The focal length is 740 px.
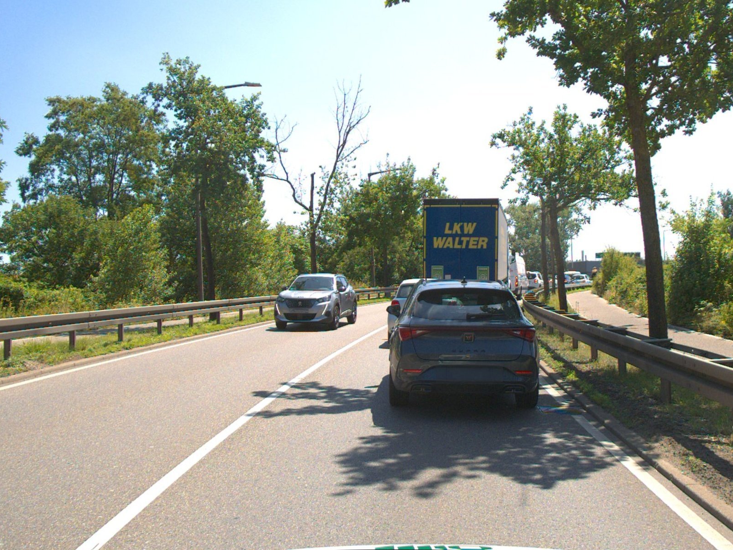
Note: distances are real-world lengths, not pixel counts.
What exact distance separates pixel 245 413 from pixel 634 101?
702cm

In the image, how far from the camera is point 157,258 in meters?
33.7

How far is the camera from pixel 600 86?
33.3 feet

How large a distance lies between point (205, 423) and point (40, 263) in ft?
120

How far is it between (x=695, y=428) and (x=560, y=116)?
14.5m

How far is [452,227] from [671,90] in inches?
571

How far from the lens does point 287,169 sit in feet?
110

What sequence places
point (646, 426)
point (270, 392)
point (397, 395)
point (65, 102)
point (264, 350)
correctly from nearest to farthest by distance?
1. point (646, 426)
2. point (397, 395)
3. point (270, 392)
4. point (264, 350)
5. point (65, 102)

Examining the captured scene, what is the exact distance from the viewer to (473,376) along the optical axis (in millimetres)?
7674

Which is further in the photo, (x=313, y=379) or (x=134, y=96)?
(x=134, y=96)

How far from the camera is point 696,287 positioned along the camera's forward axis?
18.5 m

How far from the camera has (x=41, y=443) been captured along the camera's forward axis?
666cm

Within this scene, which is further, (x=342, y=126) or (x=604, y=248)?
(x=604, y=248)

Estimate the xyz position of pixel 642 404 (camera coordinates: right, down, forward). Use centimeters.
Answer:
(289, 130, 767)

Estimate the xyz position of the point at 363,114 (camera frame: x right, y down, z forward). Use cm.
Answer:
(-15, -717, 3472)

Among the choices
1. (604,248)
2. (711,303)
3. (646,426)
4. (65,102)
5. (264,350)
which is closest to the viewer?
(646,426)

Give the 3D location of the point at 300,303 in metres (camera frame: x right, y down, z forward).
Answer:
(-1.92, 0.80, 21.53)

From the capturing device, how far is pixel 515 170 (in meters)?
21.0

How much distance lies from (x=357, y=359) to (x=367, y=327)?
852 centimetres

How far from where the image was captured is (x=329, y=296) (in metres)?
21.5

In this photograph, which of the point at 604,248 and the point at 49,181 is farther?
the point at 49,181

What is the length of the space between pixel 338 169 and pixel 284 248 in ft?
48.0

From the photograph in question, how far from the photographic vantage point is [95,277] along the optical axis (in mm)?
37035
